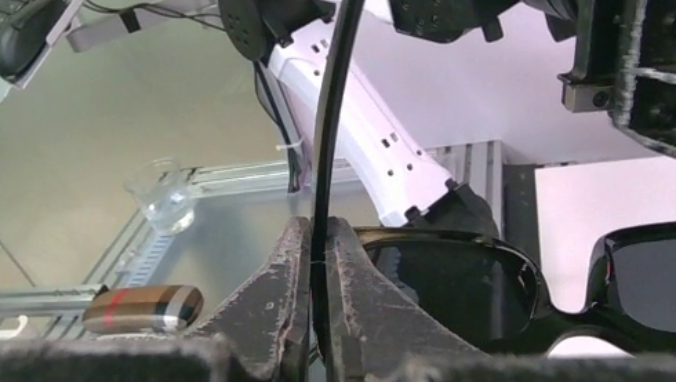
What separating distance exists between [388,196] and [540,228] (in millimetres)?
252

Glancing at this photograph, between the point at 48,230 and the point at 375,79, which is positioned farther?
the point at 48,230

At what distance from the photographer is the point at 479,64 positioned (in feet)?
2.50

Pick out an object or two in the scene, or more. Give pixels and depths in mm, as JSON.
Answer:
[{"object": "striped case", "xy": [141, 309], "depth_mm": 703}]

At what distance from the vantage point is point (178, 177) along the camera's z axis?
971 millimetres

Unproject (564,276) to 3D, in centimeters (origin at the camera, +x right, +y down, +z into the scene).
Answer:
(23.1, 8.6, 61.2)

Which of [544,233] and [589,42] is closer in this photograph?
[589,42]

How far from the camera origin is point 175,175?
967 millimetres

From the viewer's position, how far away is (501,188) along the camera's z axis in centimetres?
75.3

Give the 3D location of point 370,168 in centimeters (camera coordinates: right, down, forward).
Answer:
(2.8, -2.0, 51.8)

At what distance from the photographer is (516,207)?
28.20 inches

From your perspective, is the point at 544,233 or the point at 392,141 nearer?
the point at 392,141

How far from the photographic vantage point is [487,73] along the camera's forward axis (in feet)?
2.52

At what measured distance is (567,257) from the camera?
63.1cm

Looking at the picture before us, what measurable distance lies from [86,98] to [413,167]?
1101 millimetres

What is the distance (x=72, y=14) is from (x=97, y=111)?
0.90m

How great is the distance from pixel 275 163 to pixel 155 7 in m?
0.31

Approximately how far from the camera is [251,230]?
840 mm
